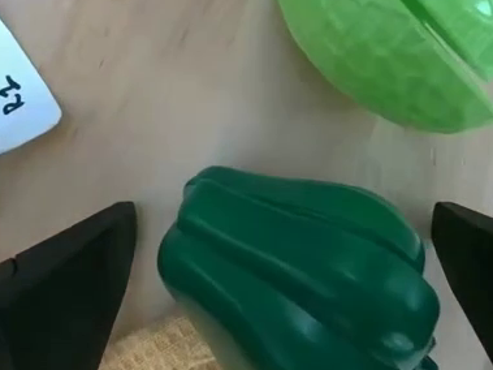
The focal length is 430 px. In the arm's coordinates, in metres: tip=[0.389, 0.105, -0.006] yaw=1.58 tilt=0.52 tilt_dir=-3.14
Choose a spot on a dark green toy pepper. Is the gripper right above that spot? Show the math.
Dark green toy pepper: pixel (297, 274)
Where the gripper would land: (296, 220)
Error right in the picture ≈ -0.003 m
Error up in the picture ≈ -0.010 m
Picture right, in the arm's axes = (cos(yaw), sin(yaw)) = (cos(1.58), sin(1.58)) = (-0.009, 1.000)
Picture up, in the arm's axes = (-sin(yaw), cos(yaw)) = (-1.000, -0.009)
Move = error right × picture right + error up × picture up = -0.003 × (-0.009, 1.000) + (-0.010) × (-1.000, -0.009) = (0.010, -0.003) m
Goal = tip + move = (0.389, 0.105) + (0.010, -0.003) = (0.399, 0.102) m
Distance to move = √(0.010² + (-0.003)²) = 0.010 m
Lined up (within 0.02 m)? 0.010 < 0.02, so yes
